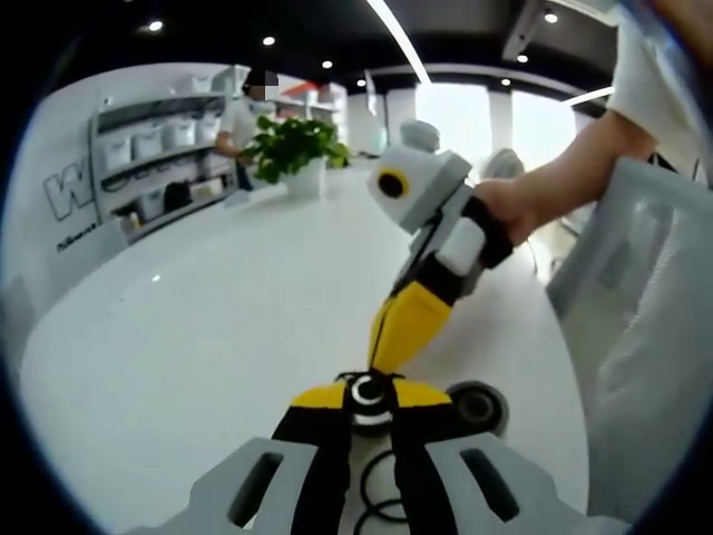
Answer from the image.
Query: For the log: distance between the surface at 182,247 and the surface at 234,89?
Result: Just about 93.6 inches.
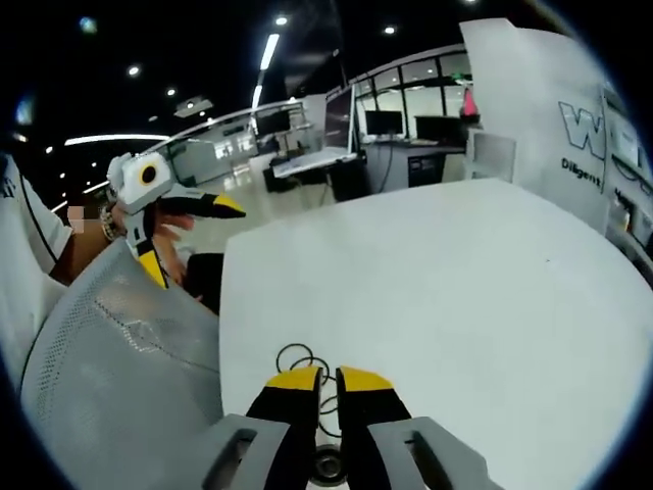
Query: For the log: distance between the surface at 458,313 and the surface at 378,127?
Result: Just about 106.1 inches.
